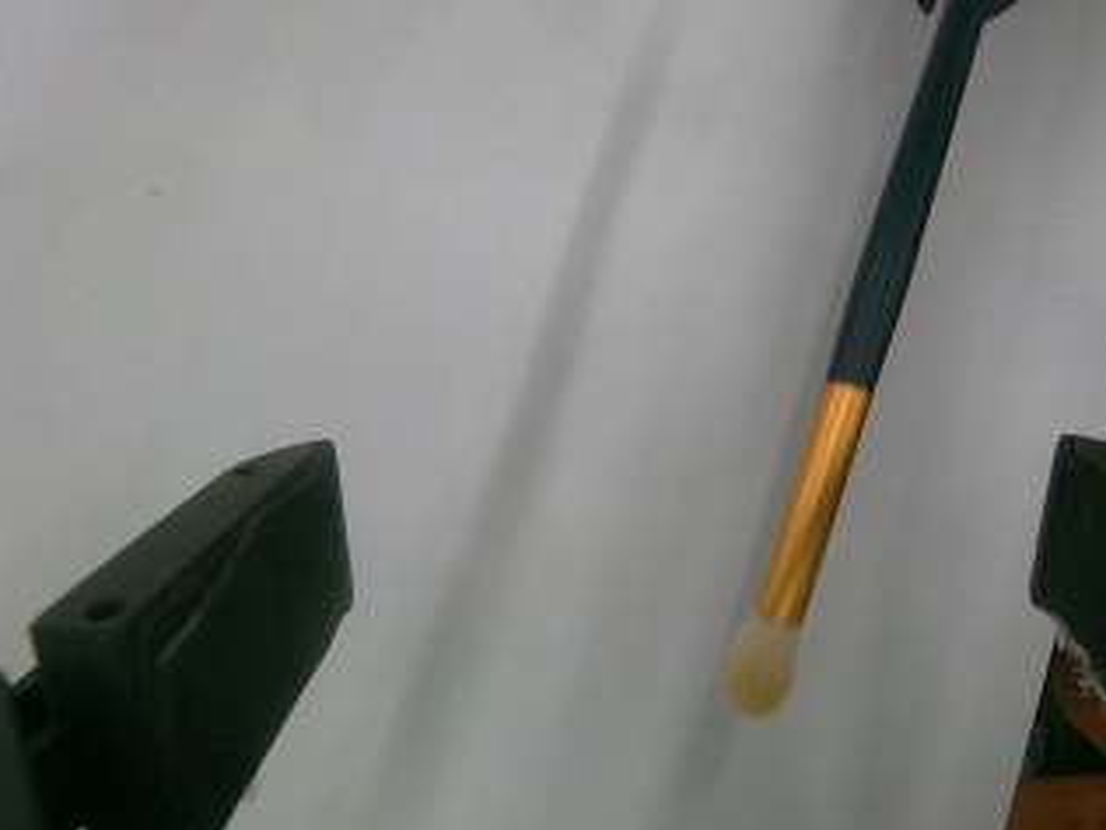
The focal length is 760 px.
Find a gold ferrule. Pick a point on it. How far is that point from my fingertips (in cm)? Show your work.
Where the fingertips would meet: pixel (682, 470), depth ~ 11.4 cm
Gold ferrule: pixel (820, 485), depth ~ 11.3 cm
Forward = object depth - fingertip depth = 11.3 - 11.4 = -0.1 cm
Right of the fingertips ~ 2.1 cm
Down from the fingertips ~ 0.2 cm
Distance = sqrt(forward**2 + right**2 + down**2) = sqrt((-0.1)**2 + 2.1**2 + 0.2**2) = 2.1 cm
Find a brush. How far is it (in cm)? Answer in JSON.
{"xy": [866, 351], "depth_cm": 11.4}
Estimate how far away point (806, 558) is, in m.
0.11
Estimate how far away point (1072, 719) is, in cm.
23.1
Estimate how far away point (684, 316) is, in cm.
18.2
